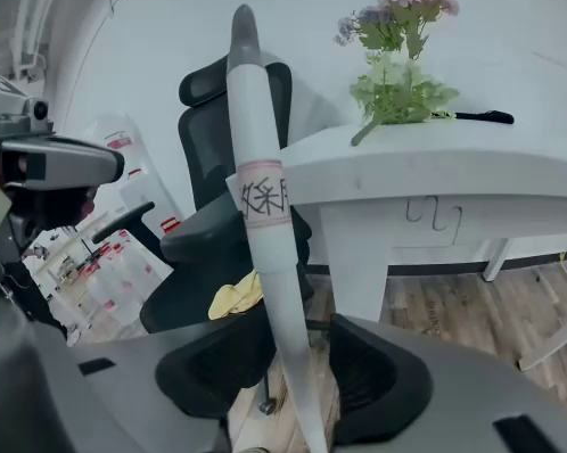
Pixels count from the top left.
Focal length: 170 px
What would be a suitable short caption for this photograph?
Robot gripper near an office chair and table
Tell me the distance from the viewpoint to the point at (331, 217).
4.5 inches.
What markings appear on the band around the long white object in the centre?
Dark handwritten-style characters between reddish lines
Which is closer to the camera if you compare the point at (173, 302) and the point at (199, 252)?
The point at (199, 252).
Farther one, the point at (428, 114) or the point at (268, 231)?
The point at (428, 114).
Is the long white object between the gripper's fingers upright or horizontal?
Upright
